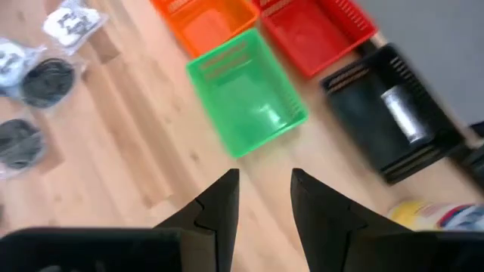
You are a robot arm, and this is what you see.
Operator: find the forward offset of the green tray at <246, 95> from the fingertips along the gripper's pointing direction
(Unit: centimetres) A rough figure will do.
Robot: That'd be 29 centimetres.
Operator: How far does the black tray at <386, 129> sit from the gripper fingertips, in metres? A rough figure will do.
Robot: Looks like 0.31 metres.
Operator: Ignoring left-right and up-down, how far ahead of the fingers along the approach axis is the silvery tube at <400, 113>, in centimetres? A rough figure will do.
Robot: 24 centimetres in the pointing direction.
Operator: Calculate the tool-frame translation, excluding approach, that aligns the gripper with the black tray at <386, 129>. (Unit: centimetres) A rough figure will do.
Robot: Move 20 centimetres right and 6 centimetres down.
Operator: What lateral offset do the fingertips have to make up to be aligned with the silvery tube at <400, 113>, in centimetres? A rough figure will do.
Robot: From here, 21 centimetres right.
